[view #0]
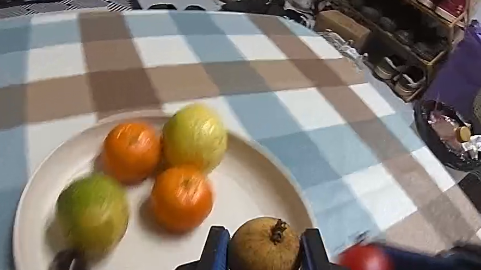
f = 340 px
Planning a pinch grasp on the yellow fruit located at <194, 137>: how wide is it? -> 47 millimeters
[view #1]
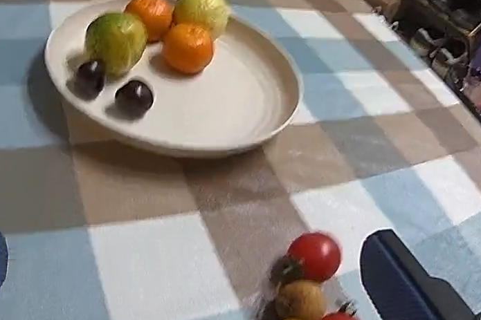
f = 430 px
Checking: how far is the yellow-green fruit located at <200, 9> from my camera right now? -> 353 millimeters
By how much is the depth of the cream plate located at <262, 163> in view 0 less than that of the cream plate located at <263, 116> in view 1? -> 61 millimeters
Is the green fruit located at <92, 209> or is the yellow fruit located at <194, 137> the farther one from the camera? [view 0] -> the yellow fruit
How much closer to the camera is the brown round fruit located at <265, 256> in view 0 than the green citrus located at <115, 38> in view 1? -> 183 millimeters
